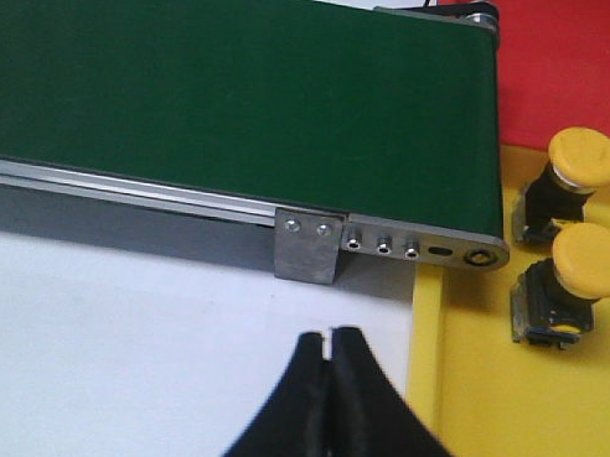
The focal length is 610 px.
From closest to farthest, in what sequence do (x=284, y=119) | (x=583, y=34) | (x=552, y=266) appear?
1. (x=552, y=266)
2. (x=284, y=119)
3. (x=583, y=34)

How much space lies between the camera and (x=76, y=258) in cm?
34.5

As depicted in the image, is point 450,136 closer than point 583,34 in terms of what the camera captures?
Yes

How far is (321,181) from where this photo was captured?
296mm

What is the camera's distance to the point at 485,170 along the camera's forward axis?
30.7cm

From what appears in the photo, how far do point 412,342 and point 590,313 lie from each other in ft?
0.289

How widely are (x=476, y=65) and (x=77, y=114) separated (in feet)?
0.714

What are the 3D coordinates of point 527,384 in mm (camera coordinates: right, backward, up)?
(117, -320, -82)

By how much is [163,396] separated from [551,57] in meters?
0.364

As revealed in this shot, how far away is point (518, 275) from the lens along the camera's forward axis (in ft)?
1.102

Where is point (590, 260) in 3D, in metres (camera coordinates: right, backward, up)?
(0.129, -0.273, -0.015)

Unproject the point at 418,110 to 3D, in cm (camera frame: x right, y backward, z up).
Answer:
(6.1, -32.4, 6.3)

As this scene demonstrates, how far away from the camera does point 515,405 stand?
0.314 m

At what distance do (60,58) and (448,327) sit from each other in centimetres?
25.2

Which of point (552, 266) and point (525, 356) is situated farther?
point (525, 356)

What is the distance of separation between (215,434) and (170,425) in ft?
0.072

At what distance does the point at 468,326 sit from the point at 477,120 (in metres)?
0.112

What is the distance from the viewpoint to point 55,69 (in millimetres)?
321

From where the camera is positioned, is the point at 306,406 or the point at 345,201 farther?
the point at 345,201

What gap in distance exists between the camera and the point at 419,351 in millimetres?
300

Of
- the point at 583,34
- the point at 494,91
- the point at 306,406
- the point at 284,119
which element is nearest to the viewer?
the point at 306,406

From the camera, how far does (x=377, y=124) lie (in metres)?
0.318

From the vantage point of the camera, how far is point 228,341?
32.6 centimetres
